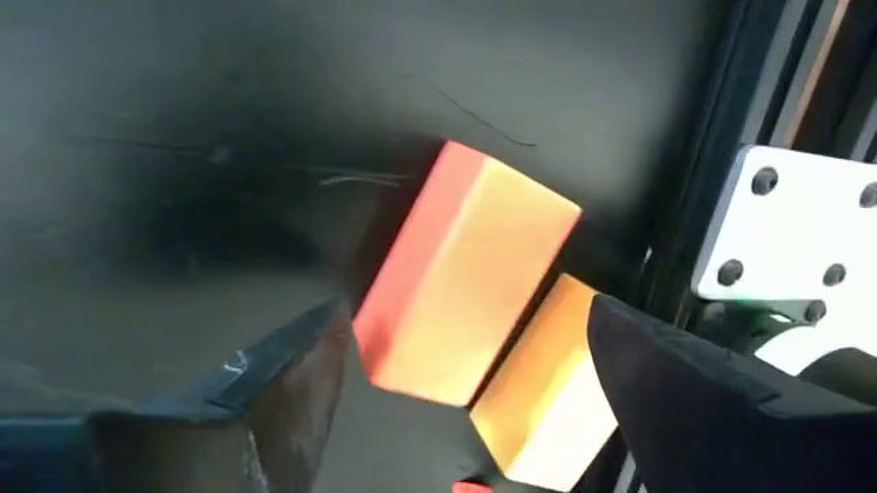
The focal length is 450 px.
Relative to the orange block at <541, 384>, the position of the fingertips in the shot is higher.
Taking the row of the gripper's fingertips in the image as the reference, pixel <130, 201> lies above it.
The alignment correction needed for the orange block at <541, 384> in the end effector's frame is 0.021m to the right and 0.029m down.
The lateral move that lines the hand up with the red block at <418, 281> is 0.015m to the left.
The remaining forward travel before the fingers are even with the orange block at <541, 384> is 0.015m.
